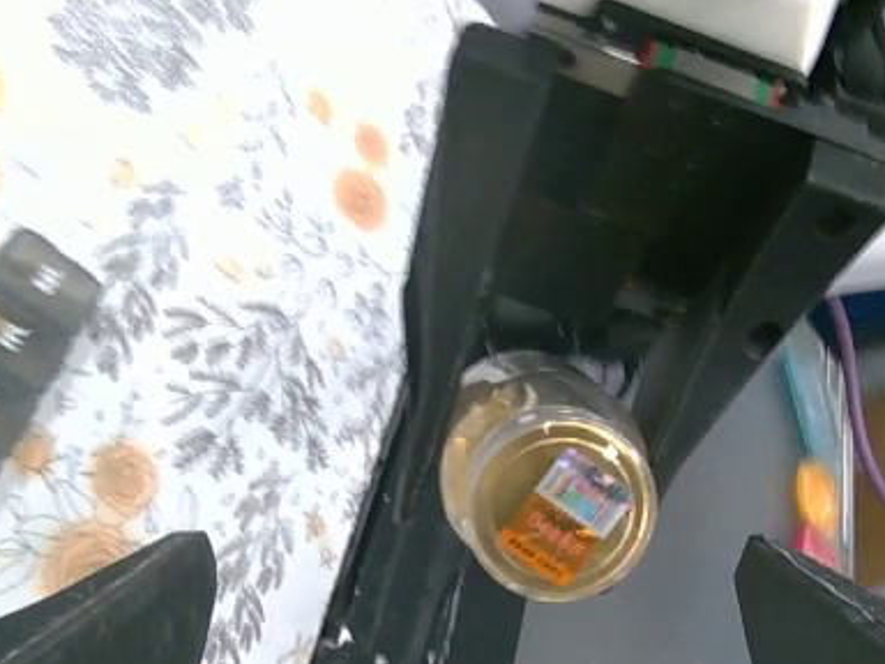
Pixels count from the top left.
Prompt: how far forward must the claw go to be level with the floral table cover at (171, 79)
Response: roughly 331 mm

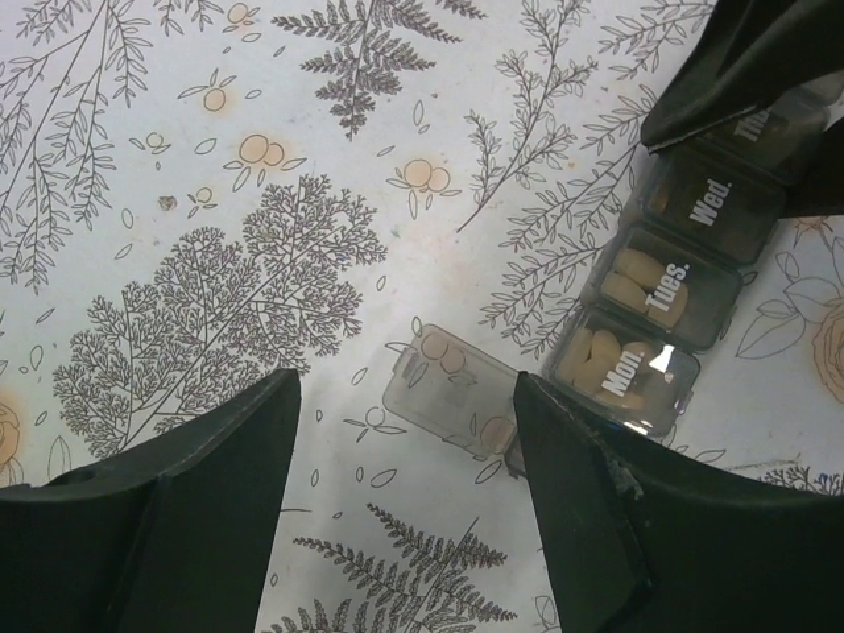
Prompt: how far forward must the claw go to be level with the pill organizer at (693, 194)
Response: roughly 45 mm

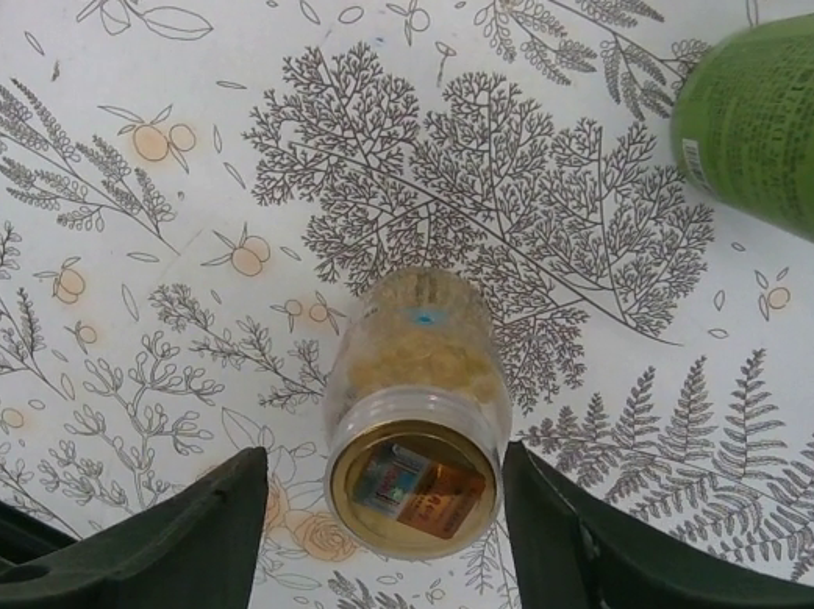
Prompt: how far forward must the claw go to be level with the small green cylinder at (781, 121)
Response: roughly 43 mm

